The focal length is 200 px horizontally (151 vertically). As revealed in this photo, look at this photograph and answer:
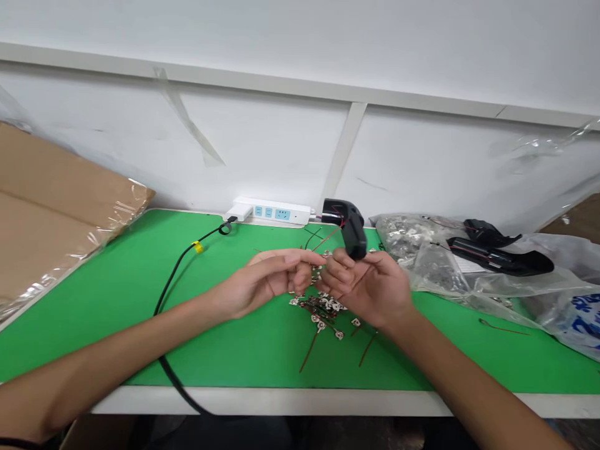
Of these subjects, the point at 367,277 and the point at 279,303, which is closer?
the point at 367,277

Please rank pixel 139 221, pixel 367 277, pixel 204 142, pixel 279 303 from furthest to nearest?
pixel 139 221 > pixel 204 142 > pixel 279 303 > pixel 367 277

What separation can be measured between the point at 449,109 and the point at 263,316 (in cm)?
50.5

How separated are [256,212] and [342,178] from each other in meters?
0.216

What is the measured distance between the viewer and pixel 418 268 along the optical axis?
362 millimetres

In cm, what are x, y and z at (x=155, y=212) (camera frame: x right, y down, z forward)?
(-32.9, -3.9, 44.9)

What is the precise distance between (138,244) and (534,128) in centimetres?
75.2

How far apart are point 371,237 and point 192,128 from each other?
46.4 centimetres

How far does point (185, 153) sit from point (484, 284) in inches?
24.76

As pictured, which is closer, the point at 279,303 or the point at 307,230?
the point at 279,303

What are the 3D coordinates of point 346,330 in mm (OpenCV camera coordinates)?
(67, 202, 287)

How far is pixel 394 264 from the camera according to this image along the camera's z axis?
23.6 centimetres

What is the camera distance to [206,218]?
454 millimetres

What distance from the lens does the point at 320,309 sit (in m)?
0.305

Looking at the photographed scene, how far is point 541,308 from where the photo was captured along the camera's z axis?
348 mm

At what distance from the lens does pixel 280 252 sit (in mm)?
254

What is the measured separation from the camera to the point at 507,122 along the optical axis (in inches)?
12.75

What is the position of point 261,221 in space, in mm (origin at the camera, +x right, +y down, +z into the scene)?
(-92, -12, 480)

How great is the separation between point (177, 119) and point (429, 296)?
59.2 centimetres

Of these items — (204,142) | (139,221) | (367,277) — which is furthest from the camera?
(139,221)

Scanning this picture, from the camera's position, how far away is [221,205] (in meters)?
0.500

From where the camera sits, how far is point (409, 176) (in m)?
0.436

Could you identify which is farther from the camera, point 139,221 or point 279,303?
point 139,221
